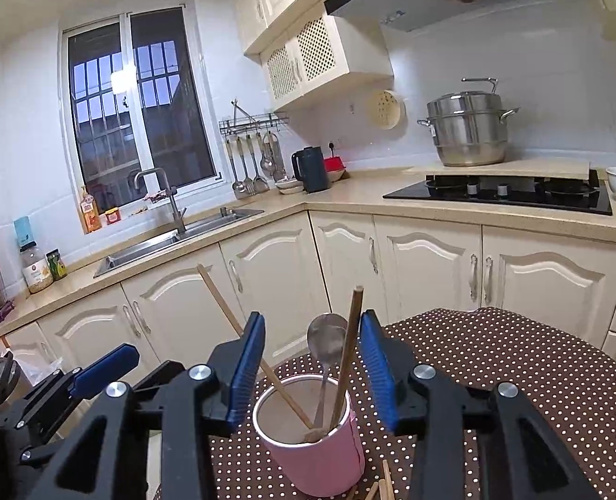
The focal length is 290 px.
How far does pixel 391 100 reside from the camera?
1294 millimetres

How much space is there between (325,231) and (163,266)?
2.237 ft

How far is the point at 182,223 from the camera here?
1379 millimetres

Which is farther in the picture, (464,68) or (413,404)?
(464,68)

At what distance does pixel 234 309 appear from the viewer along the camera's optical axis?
1169 millimetres

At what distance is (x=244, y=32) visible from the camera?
55.32 inches

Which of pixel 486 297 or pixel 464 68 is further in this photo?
pixel 464 68

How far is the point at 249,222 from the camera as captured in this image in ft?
3.794

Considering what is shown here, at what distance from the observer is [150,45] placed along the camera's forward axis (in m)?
1.279

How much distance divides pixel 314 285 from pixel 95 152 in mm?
1461

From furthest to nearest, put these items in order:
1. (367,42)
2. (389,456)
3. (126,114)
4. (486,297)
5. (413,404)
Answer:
(126,114), (367,42), (486,297), (389,456), (413,404)

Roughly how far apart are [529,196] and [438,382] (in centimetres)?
82.1

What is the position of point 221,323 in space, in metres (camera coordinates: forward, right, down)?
(1.141, -0.362, 0.309)

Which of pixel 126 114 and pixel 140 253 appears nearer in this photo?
pixel 140 253

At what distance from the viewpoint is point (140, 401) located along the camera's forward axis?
0.068m

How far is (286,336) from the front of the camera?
1.343 m

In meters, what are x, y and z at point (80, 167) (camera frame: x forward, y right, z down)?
(1.203, -1.296, -0.458)

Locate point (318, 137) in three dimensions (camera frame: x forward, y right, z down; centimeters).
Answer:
(191.7, 7.2, -78.7)

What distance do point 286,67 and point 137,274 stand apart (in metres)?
1.337

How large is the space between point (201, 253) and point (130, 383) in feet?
2.136

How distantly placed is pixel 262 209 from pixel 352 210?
1.566ft

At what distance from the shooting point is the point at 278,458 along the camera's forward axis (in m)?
0.184

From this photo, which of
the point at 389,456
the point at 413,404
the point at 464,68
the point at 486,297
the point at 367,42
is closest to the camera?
the point at 413,404
